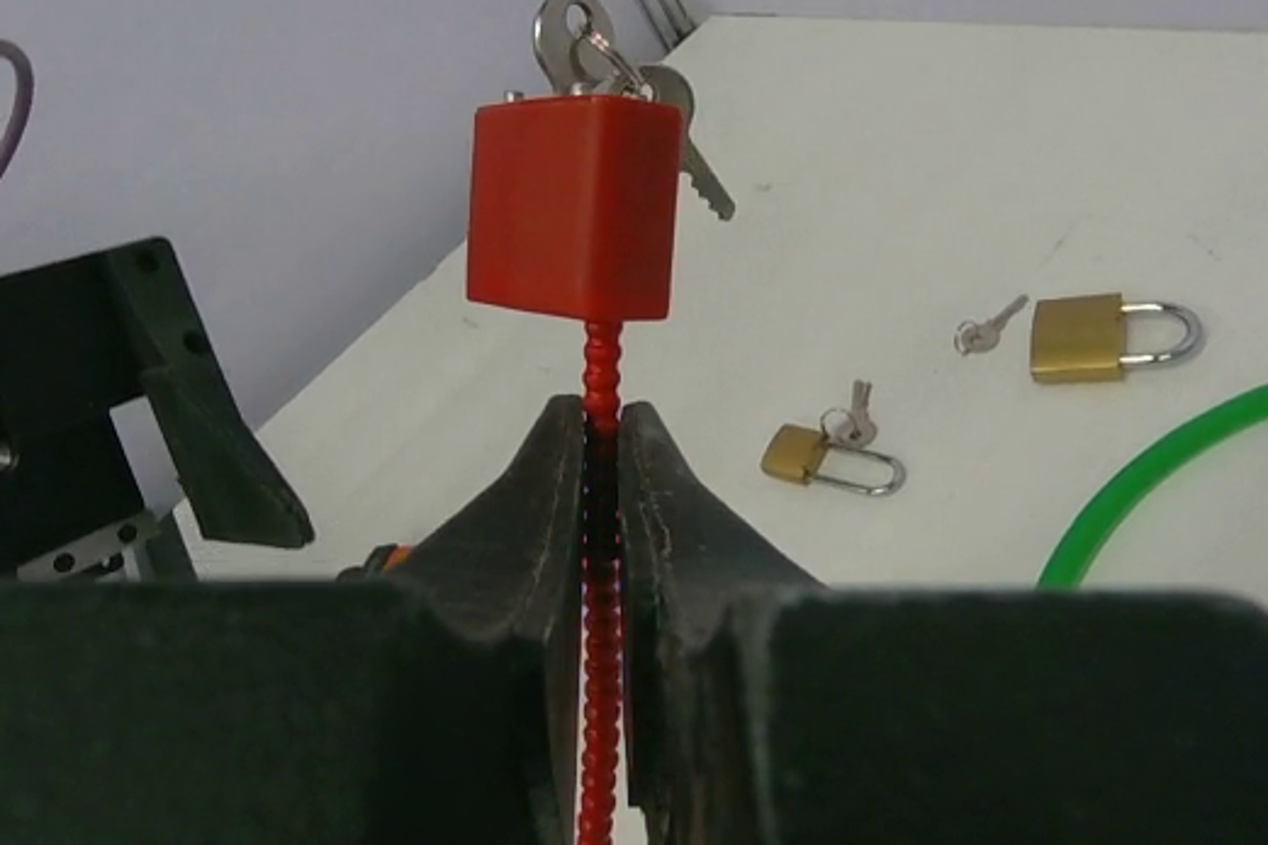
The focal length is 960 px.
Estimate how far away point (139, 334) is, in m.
0.296
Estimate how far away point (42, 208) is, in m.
0.766
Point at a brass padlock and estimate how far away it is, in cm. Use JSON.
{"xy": [1079, 332], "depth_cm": 45.4}
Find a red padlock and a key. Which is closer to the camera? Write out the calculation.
Red padlock: pixel (570, 239), depth: about 12.7 cm
Key: pixel (977, 337), depth: about 50.2 cm
Depths: 12.7 < 50.2
Closer to the camera: red padlock
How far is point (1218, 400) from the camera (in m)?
0.410
